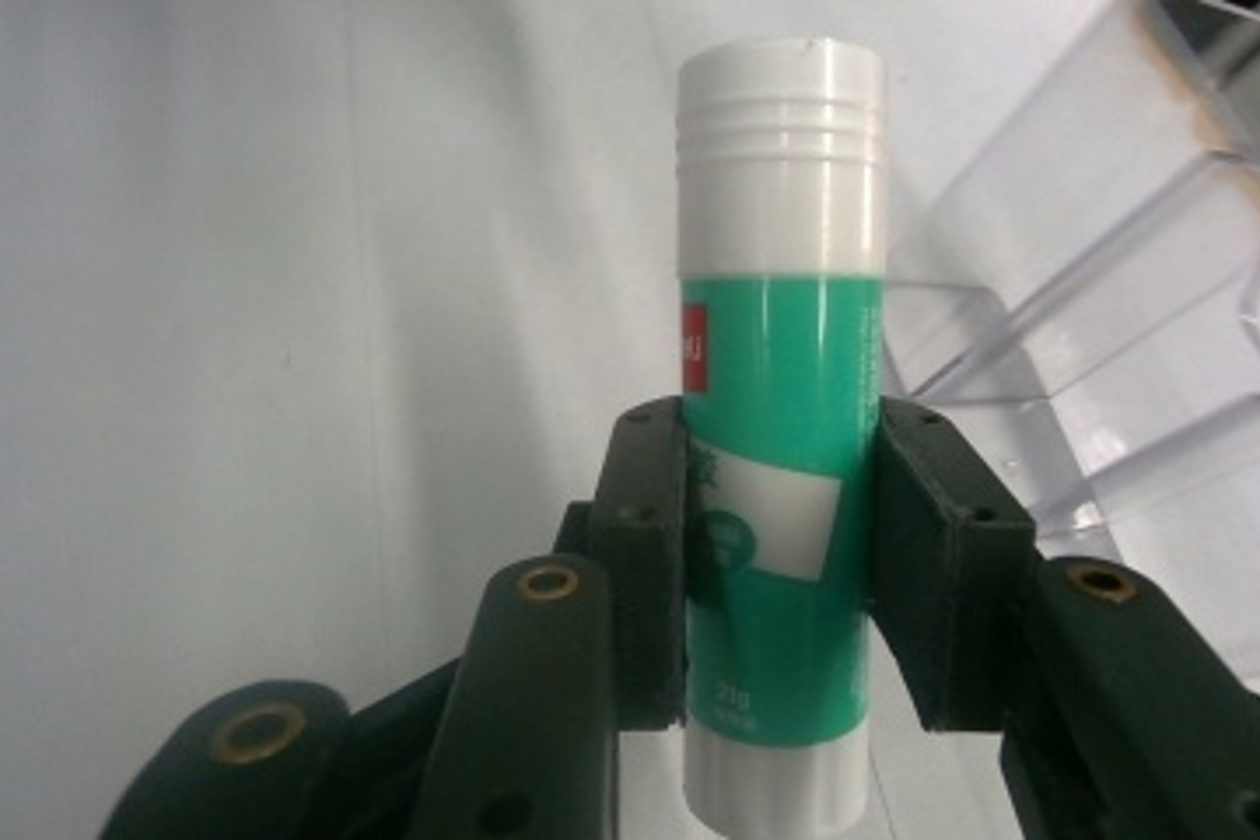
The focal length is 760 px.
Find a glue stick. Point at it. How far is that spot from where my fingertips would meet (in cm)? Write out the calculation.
Where the fingertips would meet: pixel (769, 463), depth: about 11.2 cm
Glue stick: pixel (778, 96), depth: about 8.3 cm
Forward = object depth - fingertip depth = 8.3 - 11.2 = -2.9 cm
Right of the fingertips: about -0.1 cm
Down from the fingertips: about -4.2 cm
Distance = sqrt(forward^2 + right^2 + down^2) = sqrt((-2.9)^2 + (-0.1)^2 + (-4.2)^2) = 5.1 cm
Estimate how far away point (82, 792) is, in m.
0.112
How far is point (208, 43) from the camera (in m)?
0.180
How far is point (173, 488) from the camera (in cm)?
13.4
